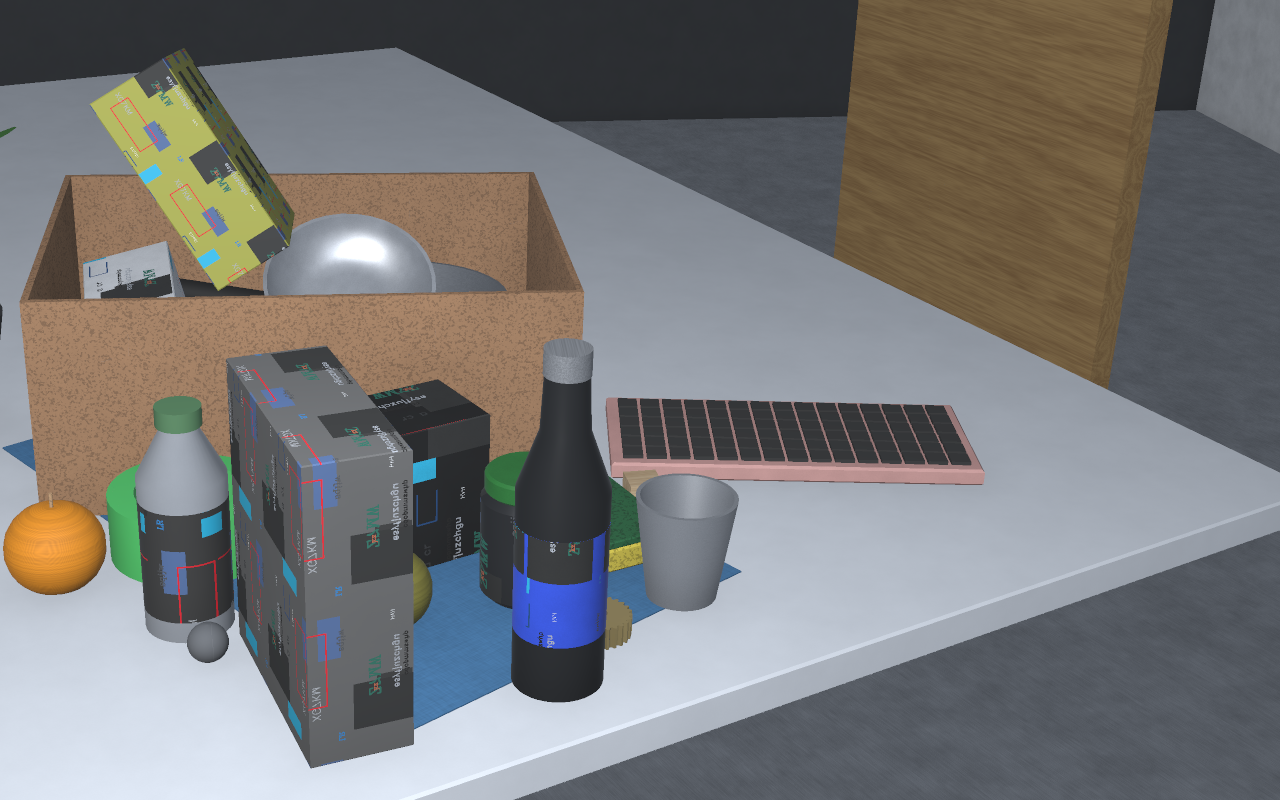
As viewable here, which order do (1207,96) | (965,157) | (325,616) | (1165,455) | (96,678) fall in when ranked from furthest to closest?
(1207,96), (965,157), (1165,455), (96,678), (325,616)

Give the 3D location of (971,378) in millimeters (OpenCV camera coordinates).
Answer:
(305, -20, 1663)

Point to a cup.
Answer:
[683, 543]

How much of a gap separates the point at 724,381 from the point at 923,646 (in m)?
0.427

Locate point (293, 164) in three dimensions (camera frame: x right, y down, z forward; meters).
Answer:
(-0.415, -0.282, 2.166)

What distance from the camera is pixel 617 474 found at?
1.438 meters

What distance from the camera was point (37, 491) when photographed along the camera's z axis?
1373 millimetres

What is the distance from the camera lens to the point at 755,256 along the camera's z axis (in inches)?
76.49

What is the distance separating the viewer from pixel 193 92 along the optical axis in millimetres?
1363

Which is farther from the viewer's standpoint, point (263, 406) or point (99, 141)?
point (99, 141)

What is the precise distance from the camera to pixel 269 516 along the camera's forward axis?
1.072 m

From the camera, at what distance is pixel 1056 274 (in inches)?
129.11

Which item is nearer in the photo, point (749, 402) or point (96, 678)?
point (96, 678)

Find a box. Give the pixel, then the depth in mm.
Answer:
[323,551], 1014 mm

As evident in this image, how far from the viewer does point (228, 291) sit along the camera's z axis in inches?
58.10

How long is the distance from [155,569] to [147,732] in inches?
4.69

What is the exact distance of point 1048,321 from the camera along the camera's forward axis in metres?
3.319

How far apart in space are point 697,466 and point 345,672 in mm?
456

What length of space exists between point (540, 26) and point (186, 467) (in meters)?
3.698
